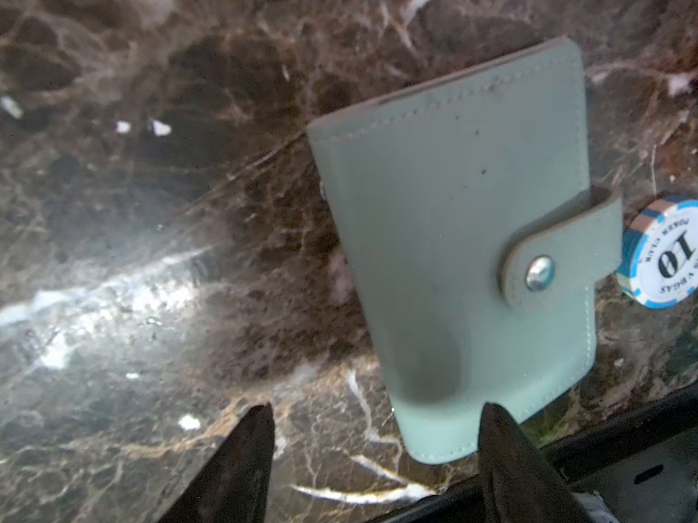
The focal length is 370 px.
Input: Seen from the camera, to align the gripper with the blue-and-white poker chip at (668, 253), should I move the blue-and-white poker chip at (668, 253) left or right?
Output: left
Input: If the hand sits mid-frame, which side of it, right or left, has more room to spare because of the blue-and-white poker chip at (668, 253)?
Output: left
